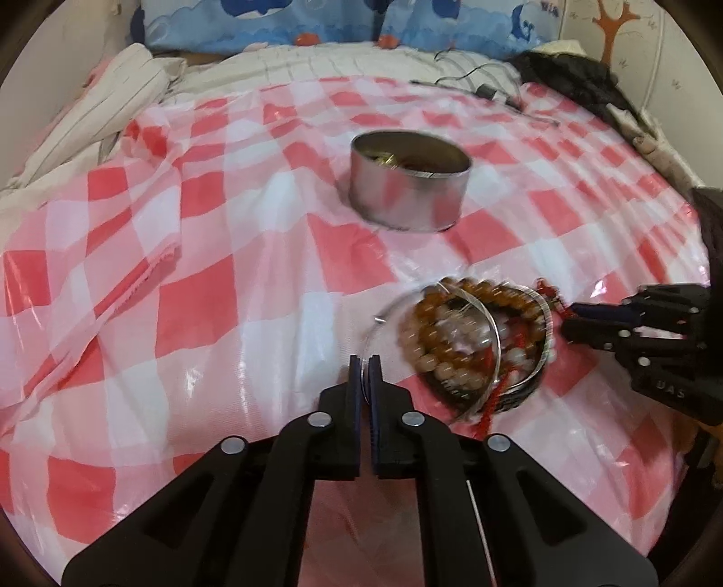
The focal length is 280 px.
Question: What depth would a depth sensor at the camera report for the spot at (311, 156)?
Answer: The spot at (311, 156) sits about 21.2 centimetres away.

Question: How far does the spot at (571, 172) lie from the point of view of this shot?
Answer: It's about 25.8 centimetres away.

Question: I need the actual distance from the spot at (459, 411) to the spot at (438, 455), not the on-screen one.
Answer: 6.3 centimetres or so.

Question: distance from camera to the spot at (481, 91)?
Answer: Its depth is about 51.8 centimetres.

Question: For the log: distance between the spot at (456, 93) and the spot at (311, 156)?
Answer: It's about 44.6 centimetres.

